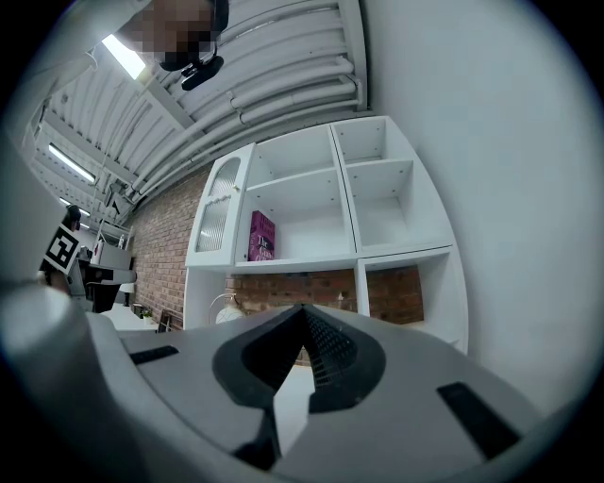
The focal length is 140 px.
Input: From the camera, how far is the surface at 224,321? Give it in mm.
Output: 479
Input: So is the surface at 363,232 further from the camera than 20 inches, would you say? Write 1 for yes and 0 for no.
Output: 1
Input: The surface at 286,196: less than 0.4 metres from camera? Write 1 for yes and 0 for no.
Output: 0
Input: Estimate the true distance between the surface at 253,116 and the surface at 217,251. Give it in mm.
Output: 1221
